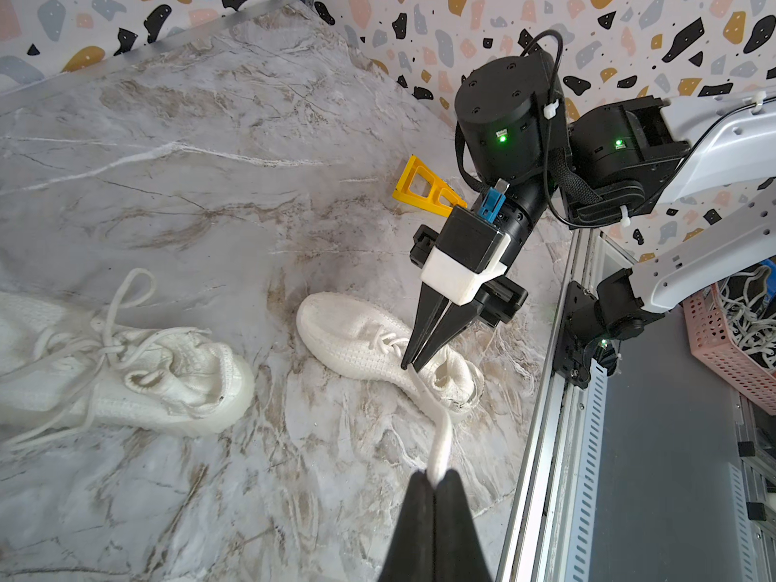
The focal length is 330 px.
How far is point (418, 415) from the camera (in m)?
0.410
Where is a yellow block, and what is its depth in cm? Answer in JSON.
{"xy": [429, 202], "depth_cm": 54.2}
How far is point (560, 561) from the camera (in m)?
0.418
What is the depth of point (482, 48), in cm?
62.6
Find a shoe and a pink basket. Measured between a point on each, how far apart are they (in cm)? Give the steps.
Shoe: at (355, 336), depth ≈ 38.3 cm
Pink basket: at (714, 346), depth ≈ 70.6 cm
Gap in the image plane ≈ 69.9 cm
Depth gap = 70.6 − 38.3 = 32.3 cm
Total distance = √(gap in the image plane² + depth gap²) = √(69.9² + 32.3²) = 77.0 cm
